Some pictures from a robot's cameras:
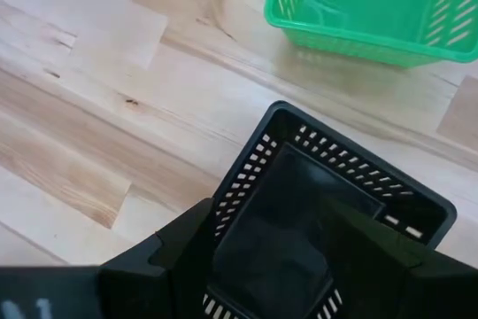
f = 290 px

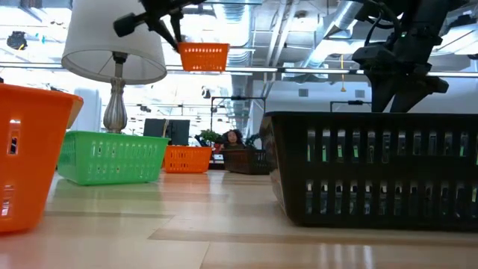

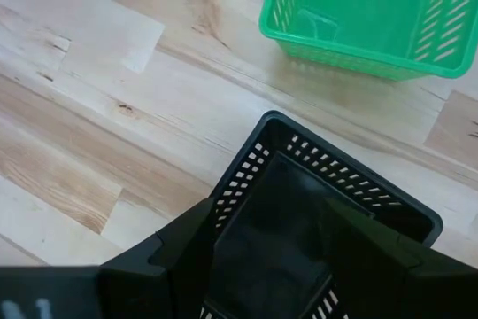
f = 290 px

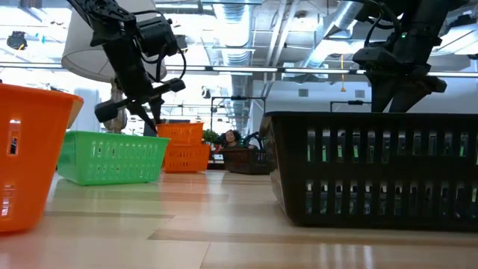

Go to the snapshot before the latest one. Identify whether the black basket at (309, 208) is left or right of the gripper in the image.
right
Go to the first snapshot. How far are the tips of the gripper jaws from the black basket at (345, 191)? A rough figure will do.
11cm
